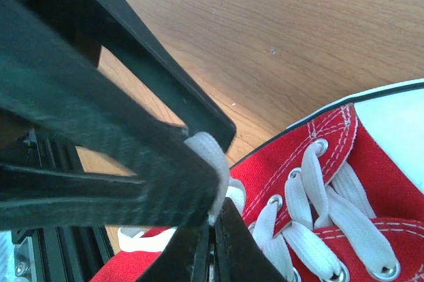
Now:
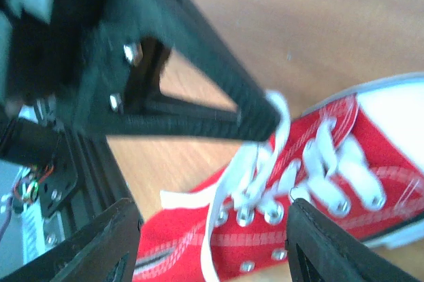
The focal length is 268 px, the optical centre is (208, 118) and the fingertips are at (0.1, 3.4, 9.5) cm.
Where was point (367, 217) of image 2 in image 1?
out of view
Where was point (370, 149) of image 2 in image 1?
[375, 186]
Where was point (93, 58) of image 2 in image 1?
out of view
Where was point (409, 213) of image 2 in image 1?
out of view
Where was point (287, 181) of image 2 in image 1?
[264, 227]
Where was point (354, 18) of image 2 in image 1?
[350, 0]
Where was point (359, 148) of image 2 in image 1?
[360, 183]
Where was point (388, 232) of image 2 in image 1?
out of view
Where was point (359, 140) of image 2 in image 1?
[359, 171]
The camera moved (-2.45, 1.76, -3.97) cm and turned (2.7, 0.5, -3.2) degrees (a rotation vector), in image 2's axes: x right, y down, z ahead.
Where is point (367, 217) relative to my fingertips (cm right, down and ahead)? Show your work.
In image 1: out of view, so can't triangulate
Depth ≈ 12.6 cm
Right of the camera ≈ 7.6 cm
Down from the camera ≈ 4.8 cm
Offset = (right, down, depth) - fingertips = (7.6, 4.8, 12.6) - (0.1, 3.4, 9.5) = (7.5, 1.4, 3.1) cm
Between the fingers? no
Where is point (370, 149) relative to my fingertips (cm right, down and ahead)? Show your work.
In image 1: (375, 186)
Lens distortion: small
With the camera's turn undone = (375, 186) rotated by (-2.7, -0.5, 3.2) degrees = (370, 208)
Parallax in y = 208 - 149 = 59 px
Pixels from centre = 208 - 118 = 90 px
Depth = (focal length × move down - pixels from centre × move ahead) / parallax = (268 × 1.76 - 90 × (-3.97)) / 59 = (471.68 - (-357.3)) / 59 = 828.98 / 59 = 14.1 cm
Right of the camera = (x - centre x) × depth / focal length = (370 - 208) × 14.1 / 268 = 8.5 cm
Down from the camera = (y - centre y) × depth / focal length = (149 - 118) × 14.1 / 268 = 1.6 cm
Offset = (right, down, depth) - fingertips = (8.5, 1.6, 14.1) - (0.1, 3.4, 9.5) = (8.4, -1.8, 4.6) cm
Between the fingers? no
